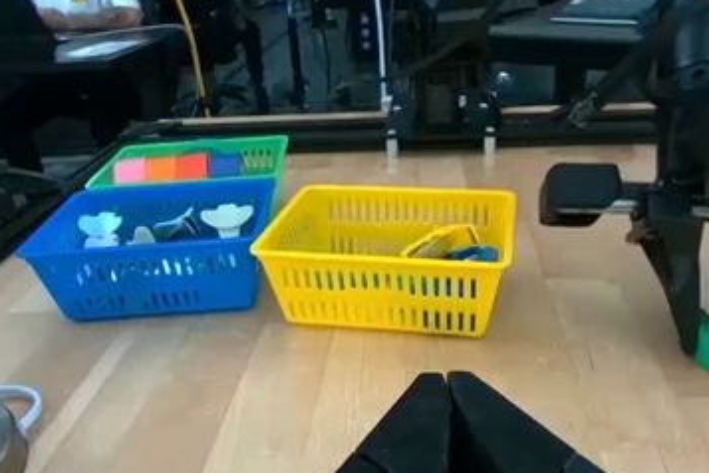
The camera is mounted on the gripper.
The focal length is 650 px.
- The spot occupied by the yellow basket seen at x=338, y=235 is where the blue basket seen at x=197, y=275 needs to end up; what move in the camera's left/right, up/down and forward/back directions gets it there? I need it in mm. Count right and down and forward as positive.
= [85, -31, 75]
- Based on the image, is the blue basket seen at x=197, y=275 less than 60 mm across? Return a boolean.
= False
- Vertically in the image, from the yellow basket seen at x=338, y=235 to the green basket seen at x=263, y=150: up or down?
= up
